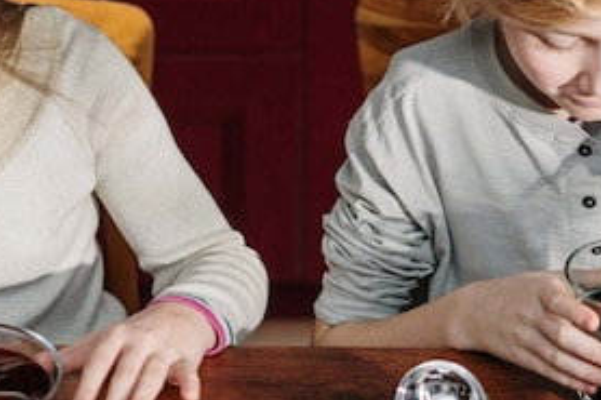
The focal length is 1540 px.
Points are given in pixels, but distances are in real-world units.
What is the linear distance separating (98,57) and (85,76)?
0.08 feet

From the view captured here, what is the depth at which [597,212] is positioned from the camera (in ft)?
4.85

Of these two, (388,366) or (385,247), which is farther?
(385,247)

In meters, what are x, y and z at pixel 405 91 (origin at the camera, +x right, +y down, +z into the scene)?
(0.10, -0.10, 1.49)

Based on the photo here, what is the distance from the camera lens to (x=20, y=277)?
5.10 feet

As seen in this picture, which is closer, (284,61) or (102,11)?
(102,11)

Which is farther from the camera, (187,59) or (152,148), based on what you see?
(187,59)

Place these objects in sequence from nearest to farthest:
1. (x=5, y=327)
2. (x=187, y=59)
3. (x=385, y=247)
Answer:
(x=5, y=327), (x=385, y=247), (x=187, y=59)

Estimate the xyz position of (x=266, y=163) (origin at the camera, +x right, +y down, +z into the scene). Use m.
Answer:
(-0.06, -0.06, 2.66)

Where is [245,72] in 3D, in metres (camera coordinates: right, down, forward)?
(-0.09, -0.21, 2.59)

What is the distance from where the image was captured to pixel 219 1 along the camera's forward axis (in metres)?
2.52

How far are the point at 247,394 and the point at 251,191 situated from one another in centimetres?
155

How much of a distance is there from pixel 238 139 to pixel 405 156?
1170 mm

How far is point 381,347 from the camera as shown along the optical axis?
4.15ft

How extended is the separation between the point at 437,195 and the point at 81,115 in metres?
0.36

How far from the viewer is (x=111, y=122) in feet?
4.94

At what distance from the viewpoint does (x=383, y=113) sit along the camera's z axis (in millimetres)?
1504

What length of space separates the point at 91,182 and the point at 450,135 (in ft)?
1.18

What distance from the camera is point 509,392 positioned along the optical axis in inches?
45.1

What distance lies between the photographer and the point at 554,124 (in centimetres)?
146

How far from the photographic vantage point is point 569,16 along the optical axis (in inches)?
49.1

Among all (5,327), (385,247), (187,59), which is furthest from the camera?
(187,59)

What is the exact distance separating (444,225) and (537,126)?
0.14 m
